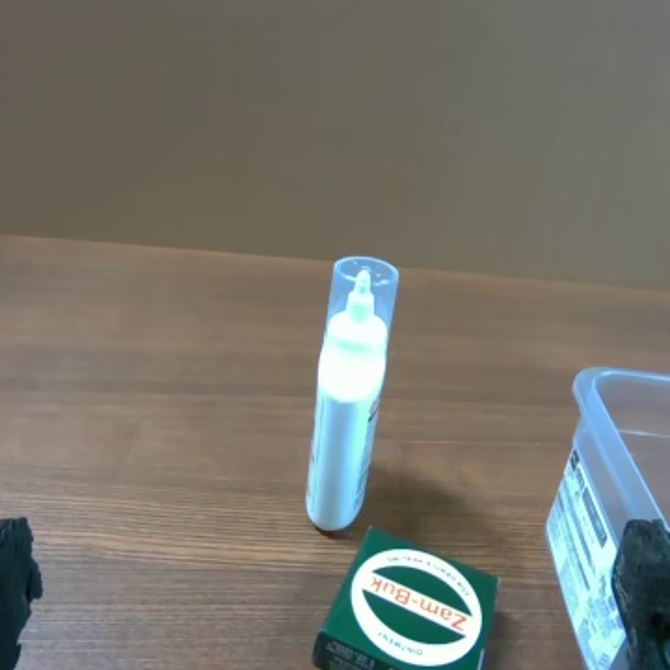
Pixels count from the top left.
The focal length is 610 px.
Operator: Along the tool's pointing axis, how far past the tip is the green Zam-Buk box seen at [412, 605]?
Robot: Still 4 inches.
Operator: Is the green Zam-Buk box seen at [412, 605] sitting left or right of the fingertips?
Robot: Should be right.
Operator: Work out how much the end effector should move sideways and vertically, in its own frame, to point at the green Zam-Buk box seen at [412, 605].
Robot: Go 1 inch to the right and 6 inches down.
